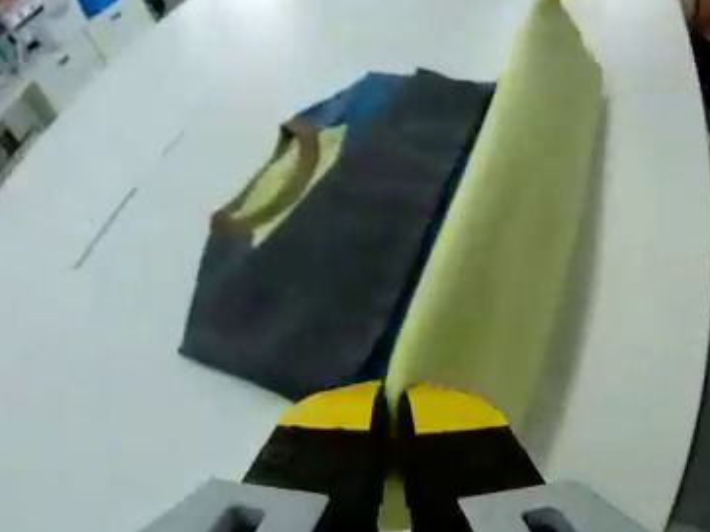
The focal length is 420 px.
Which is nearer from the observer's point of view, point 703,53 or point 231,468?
point 231,468

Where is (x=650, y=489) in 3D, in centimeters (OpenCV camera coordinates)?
(15.2, 12.9, 15.8)

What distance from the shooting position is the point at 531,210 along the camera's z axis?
0.562 ft

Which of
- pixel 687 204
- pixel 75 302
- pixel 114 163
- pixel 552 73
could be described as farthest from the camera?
pixel 114 163

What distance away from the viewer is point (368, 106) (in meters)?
0.383

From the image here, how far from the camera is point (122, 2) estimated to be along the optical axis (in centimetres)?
174.4

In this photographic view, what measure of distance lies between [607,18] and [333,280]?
44.2 centimetres

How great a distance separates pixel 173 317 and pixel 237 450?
13.1 centimetres

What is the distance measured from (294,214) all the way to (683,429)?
1.042 ft

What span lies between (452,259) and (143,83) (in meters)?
0.745

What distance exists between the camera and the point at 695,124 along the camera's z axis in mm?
257

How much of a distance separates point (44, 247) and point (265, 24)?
507mm

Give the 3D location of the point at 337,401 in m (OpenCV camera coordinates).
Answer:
(-0.005, 0.036, 0.107)

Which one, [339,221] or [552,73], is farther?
[339,221]

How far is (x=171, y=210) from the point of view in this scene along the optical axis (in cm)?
40.3

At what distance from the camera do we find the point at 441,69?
391mm

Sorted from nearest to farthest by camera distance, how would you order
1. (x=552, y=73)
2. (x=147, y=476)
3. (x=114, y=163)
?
(x=552, y=73)
(x=147, y=476)
(x=114, y=163)

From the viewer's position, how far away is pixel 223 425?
0.262 m

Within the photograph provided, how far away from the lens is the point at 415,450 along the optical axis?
0.084 metres

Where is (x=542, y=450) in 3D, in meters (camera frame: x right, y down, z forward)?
(0.098, 0.104, 0.195)

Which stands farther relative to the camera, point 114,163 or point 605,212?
point 114,163

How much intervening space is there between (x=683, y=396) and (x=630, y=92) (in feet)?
0.901

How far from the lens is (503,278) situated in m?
0.157
